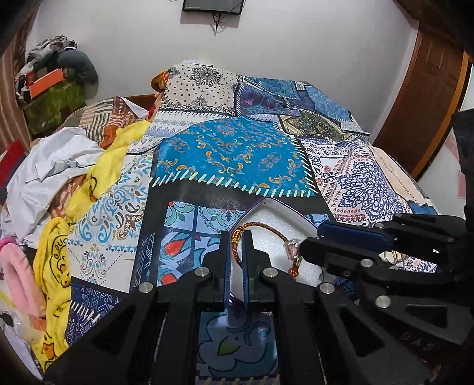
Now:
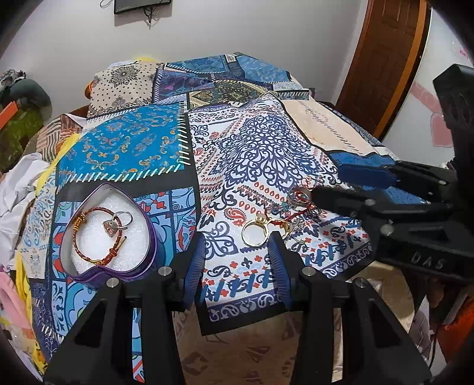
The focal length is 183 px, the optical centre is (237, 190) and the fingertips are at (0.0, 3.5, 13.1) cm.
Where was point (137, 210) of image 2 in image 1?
[301, 231]
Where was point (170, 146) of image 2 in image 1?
[297, 170]
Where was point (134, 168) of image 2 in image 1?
[265, 184]
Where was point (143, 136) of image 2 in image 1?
[267, 152]
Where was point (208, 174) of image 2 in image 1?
[338, 206]
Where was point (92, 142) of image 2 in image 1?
[206, 140]
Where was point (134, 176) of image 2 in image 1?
[268, 193]
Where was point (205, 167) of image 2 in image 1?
[332, 198]
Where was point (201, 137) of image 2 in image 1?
[317, 168]
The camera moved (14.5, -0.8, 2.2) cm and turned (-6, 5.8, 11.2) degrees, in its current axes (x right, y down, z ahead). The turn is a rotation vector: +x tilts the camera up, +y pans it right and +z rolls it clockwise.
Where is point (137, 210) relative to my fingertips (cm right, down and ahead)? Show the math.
In image 1: (301, 231)
Lens distortion: too large to triangulate
Depth ~ 14.5 cm
Right of the camera ~ -8.9 cm
Down from the camera ~ 1.7 cm
Offset = (right, down, depth) - fingertips = (-8.9, 1.7, 14.5) - (0.0, 3.5, 13.1) = (-8.9, -1.8, 1.4) cm
Between the fingers? no
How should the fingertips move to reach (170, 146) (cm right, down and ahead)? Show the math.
In image 1: (297, 170)
Lens distortion: too large to triangulate
Depth ~ 23.6 cm
Right of the camera ~ -9.3 cm
Down from the camera ~ -6.2 cm
Offset = (right, down, depth) - fingertips = (-9.3, -6.2, 23.6) - (0.0, 3.5, 13.1) = (-9.3, -9.7, 10.5) cm
Between the fingers? no
